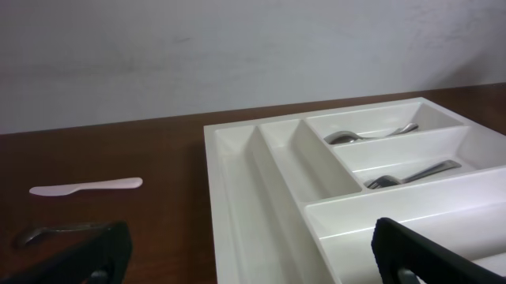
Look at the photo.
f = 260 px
- If the gripper drifted off the fork at pixel (x=431, y=170) and ended up over the spoon at pixel (x=352, y=135), which way did it drift, left or right?
- Left
- If the spoon at pixel (x=352, y=135) started tipping sideways toward the fork at pixel (x=431, y=170), which side of the spoon at pixel (x=352, y=135), right or left as the camera sees it, would need a brace?
- Right
